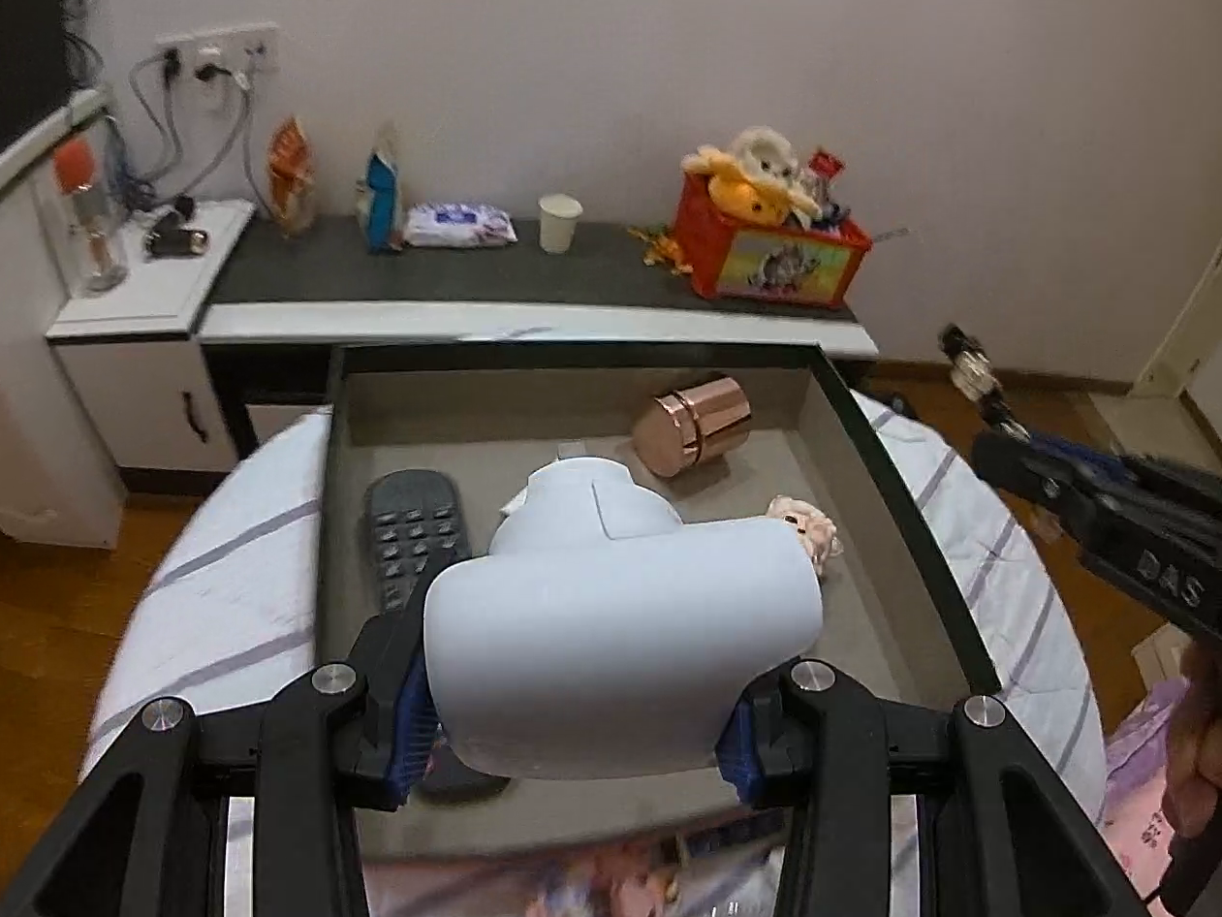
Q1. Compared to the white plug-in charger, does the grey-lined tray at pixel <900, 508> lie to the left or the right in this wrist-camera image?
Options: left | right
A1. right

Q2. Judging by depth from the camera, is the white plug-in charger farther or closer than the grey-lined tray at pixel <900, 508>?
Options: closer | farther
A2. closer

Q3. Which way, closer to the camera or farther from it, must the white plug-in charger be carried to arrive at the copper-coloured cylinder?
Options: closer | farther
A3. farther

Q4. The copper-coloured cylinder: which way does the grey-lined tray at pixel <900, 508> have to move to get there, right or left?
Options: left | right
A4. left

Q5. Does the width of the copper-coloured cylinder exceed 2 centimetres?
Options: No | Yes
A5. Yes

Q6. Picture-wise, does getting the copper-coloured cylinder to the white plug-in charger require moving it down or up?
Options: down | up
A6. down

